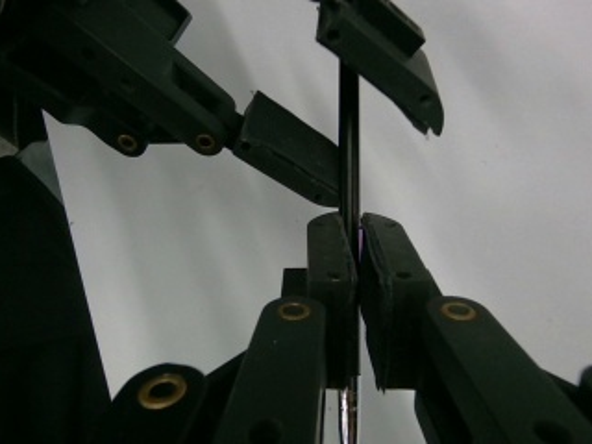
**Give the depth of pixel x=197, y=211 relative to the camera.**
19.7cm

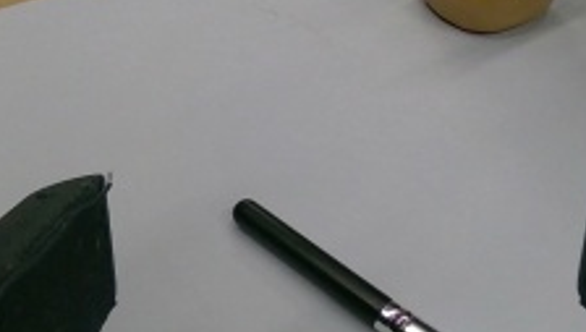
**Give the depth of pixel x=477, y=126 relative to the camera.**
27.9cm

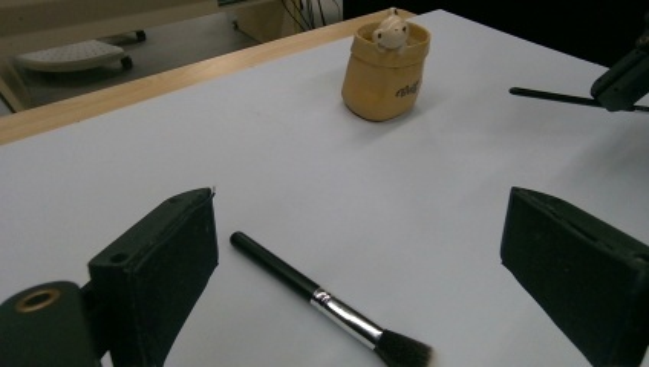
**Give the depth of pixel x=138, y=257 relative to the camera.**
6.2cm

